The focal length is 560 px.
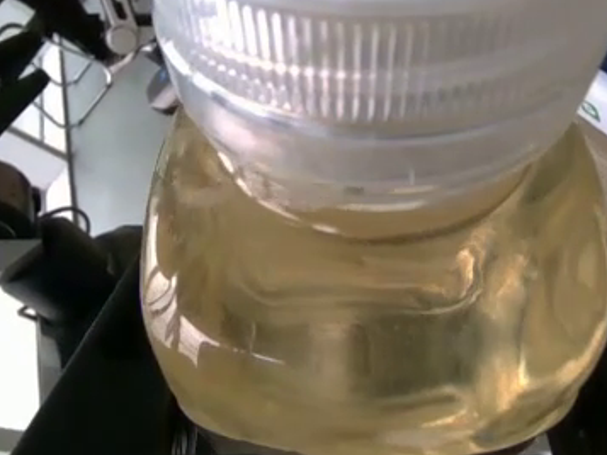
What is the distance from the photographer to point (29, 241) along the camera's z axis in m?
0.46

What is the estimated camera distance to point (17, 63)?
1.561ft

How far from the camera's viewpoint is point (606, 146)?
1.238 feet

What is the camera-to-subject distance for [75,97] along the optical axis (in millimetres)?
3881

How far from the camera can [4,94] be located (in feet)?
1.48

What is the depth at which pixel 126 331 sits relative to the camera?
8.5 cm

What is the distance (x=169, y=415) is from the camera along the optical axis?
7.4cm

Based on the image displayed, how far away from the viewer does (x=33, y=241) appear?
18.34 inches
